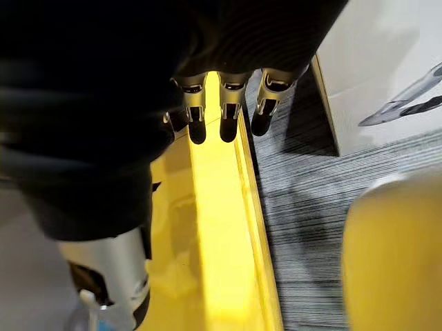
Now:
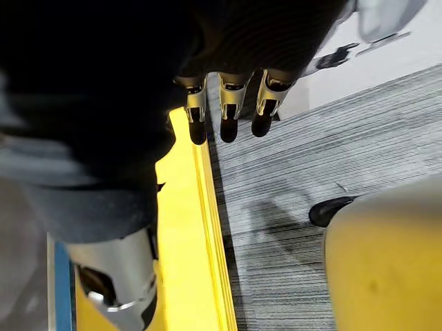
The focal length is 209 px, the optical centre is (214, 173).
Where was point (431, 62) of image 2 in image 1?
out of view
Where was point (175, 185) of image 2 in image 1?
[225, 239]
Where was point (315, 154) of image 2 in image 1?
hidden
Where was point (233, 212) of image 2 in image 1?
[282, 256]
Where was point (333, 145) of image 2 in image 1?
hidden
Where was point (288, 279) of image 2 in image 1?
out of view
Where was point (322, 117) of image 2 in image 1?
[395, 156]
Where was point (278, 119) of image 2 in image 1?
[337, 155]
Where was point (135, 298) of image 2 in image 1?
on the gripper
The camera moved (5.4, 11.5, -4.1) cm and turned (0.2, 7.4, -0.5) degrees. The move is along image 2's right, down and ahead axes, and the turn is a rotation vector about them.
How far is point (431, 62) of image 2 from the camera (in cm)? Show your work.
Match in image 1: out of view, so can't triangulate
Depth ~ 44.7 cm
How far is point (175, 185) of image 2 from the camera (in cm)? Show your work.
Match in image 1: (225, 239)
Lens distortion: small
With the camera's turn undone = (225, 239) rotated by (-0.2, -7.4, 0.5) degrees = (197, 240)
Disparity in y = 240 - 185 = 55 px
Pixels from centre = 240 - 173 = 67 px
Depth = (focal length * move down - pixels from centre * move ahead) / disparity = (209 * 11.5 - 67 * (-4.1)) / 55 = (2403.5 - (-274.7)) / 55 = 2678.2 / 55 = 48.7 cm
